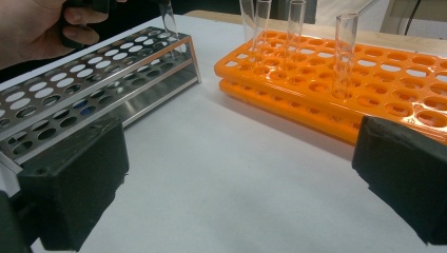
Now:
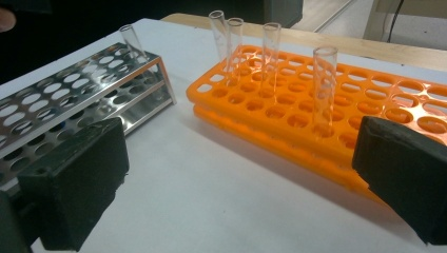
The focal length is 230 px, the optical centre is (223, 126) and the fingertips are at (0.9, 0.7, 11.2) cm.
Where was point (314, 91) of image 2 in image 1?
[333, 64]
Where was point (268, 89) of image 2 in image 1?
[290, 63]
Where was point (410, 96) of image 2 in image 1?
[423, 67]
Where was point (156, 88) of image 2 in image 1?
[184, 65]
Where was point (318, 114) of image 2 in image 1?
[337, 81]
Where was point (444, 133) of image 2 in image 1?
out of view
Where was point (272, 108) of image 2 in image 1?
[294, 77]
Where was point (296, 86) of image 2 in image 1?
[316, 61]
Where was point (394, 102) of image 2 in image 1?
[408, 72]
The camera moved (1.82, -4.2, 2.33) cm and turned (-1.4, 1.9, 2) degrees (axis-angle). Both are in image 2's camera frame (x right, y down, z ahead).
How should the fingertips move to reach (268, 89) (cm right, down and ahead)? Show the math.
Same point in image 1: (290, 63)
Lens distortion: small
With the camera's turn undone = (290, 63) rotated by (1.4, -1.9, -2) degrees = (280, 55)
Shift in y = 55 - 89 = -34 px
Pixels from centre = 55 - 126 = -71 px
Depth = (focal length * move down - pixels from centre * move ahead) / shift = (230 * (-4.2) - (-71) * 2.33) / (-34) = (-966 - (-165.43)) / (-34) = -800.57 / (-34) = 23.5 cm
Right of the camera = (x - centre x) * depth / focal length = (268 - 223) * 23.5 / 230 = 4.6 cm
Down from the camera = (y - centre y) * depth / focal length = (89 - 126) * 23.5 / 230 = -3.8 cm
From the fingertips = (right, down, depth) - fingertips = (4.6, -3.8, 23.5) - (0.9, 0.7, 11.2) = (3.7, -4.5, 12.3) cm
Between the fingers? no
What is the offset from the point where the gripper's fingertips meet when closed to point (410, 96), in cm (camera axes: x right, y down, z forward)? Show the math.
Same point in image 1: (423, 67)
Lens distortion: small
With the camera's turn undone = (423, 67) rotated by (1.4, -1.9, -2) degrees = (409, 56)
Shift in y = 56 - 96 = -40 px
Pixels from centre = 56 - 126 = -70 px
Depth = (focal length * move down - pixels from centre * move ahead) / shift = (230 * (-4.2) - (-70) * 2.33) / (-40) = (-966 - (-163.1)) / (-40) = -802.9 / (-40) = 20.1 cm
Right of the camera ~ 16.6 cm
Down from the camera ~ -2.6 cm
From the fingertips = (right, down, depth) - fingertips = (16.6, -2.6, 20.1) - (0.9, 0.7, 11.2) = (15.7, -3.3, 8.9) cm
Between the fingers? no
